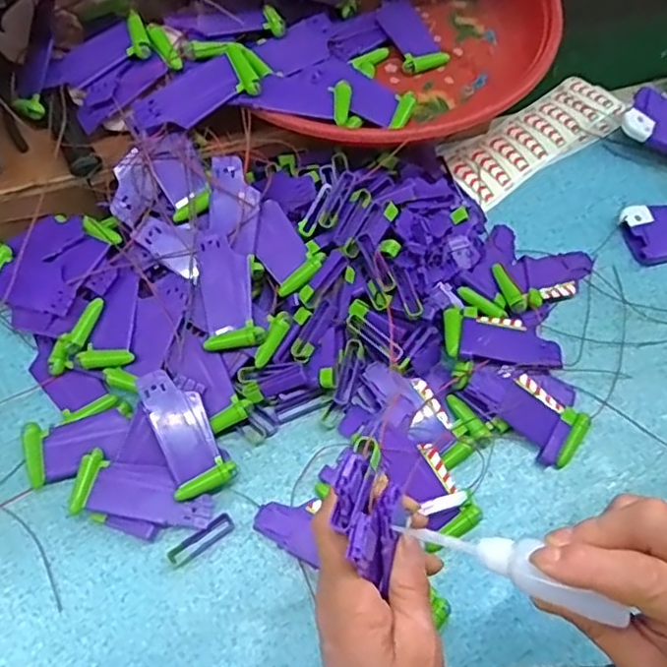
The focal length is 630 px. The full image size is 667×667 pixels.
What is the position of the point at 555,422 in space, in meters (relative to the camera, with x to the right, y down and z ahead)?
(0.159, 0.064, 0.448)

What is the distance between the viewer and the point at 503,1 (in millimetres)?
565

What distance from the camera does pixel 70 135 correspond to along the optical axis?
0.470 meters

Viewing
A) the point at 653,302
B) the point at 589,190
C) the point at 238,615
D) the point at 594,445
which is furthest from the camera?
the point at 589,190

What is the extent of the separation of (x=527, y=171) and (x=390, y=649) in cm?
42.4

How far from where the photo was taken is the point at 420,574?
1.029 feet

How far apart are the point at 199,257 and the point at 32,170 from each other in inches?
5.72

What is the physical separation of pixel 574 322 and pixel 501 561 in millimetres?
268

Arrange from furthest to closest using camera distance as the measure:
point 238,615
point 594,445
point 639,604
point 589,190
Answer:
1. point 589,190
2. point 594,445
3. point 238,615
4. point 639,604

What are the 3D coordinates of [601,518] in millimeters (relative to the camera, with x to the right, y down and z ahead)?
(114, 79, 265)

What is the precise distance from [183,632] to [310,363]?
0.628 feet

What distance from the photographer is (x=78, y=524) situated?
41.7 centimetres

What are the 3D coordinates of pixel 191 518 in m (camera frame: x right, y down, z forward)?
(-0.094, 0.123, 0.414)

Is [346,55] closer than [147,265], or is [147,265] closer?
[147,265]

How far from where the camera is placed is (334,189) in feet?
1.553

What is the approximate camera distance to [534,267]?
19.72 inches

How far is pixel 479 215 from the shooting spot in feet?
1.722

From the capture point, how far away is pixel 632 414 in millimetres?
465

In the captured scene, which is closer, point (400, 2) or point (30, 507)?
point (30, 507)

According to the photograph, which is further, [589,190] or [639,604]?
[589,190]

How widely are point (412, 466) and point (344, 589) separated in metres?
0.139

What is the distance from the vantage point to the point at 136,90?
460mm

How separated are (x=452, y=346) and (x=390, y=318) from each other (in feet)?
0.163
